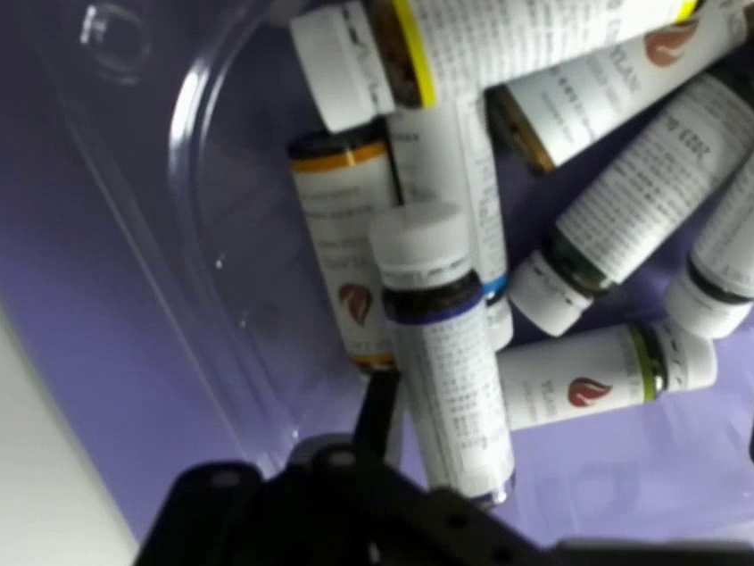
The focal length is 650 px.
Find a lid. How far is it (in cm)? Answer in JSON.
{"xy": [335, 41], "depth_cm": 11.9}
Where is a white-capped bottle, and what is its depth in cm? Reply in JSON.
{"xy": [596, 371], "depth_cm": 18.2}
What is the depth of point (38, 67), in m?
0.160
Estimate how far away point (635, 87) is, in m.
0.146
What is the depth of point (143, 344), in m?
0.195
